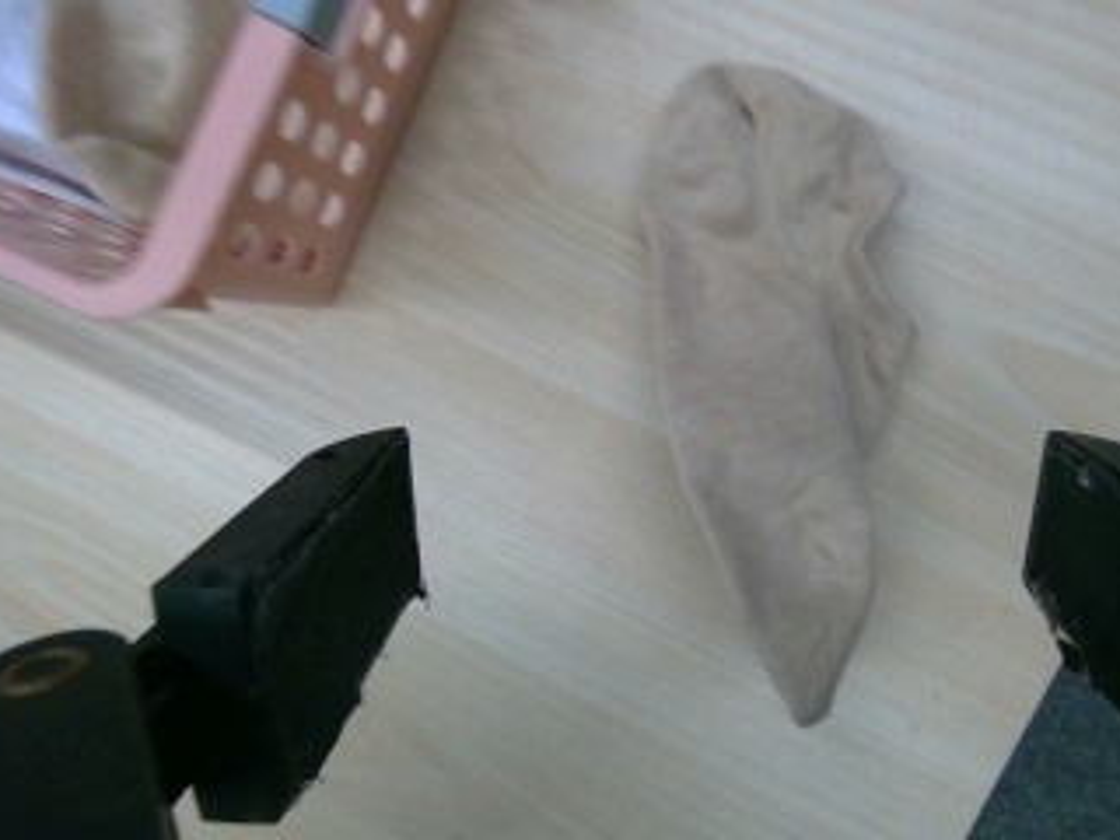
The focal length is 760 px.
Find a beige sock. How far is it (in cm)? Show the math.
Pixel: (778, 372)
Opposite edges: (760, 67), (813, 723)
Span in the image = sqrt((813 - 760)**2 + (723 - 67)**2) = 658 px
Physical span ~ 18.0 cm
Distance from the camera = focal length * physical span / span in the image = 760 * 18.0 / 658 = 20.8 cm
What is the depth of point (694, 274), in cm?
21.7
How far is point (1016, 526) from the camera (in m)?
0.212
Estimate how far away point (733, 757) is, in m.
0.223
